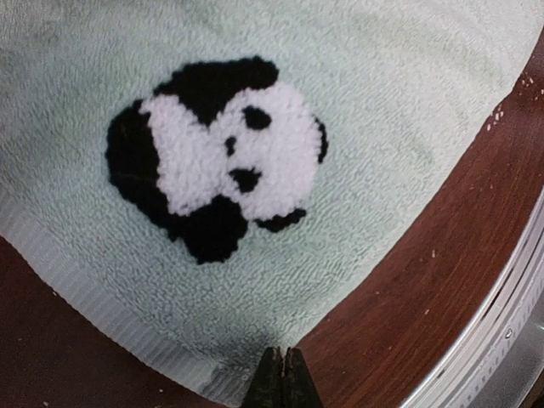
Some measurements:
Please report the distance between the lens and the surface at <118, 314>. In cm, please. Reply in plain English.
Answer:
Looking through the camera, the surface at <118, 314> is about 7.3 cm away.
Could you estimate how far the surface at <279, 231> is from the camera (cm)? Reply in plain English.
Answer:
The distance between the lens and the surface at <279, 231> is 8.7 cm.
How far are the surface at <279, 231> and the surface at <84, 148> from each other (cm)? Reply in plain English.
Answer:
The vector from the surface at <279, 231> to the surface at <84, 148> has a length of 6.1 cm.
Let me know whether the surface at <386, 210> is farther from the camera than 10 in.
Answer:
nope
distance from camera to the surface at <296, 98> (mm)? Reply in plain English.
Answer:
From where the picture was taken, the surface at <296, 98> is about 81 mm away.
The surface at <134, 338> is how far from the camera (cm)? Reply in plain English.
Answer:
From the lens, the surface at <134, 338> is about 7.7 cm away.
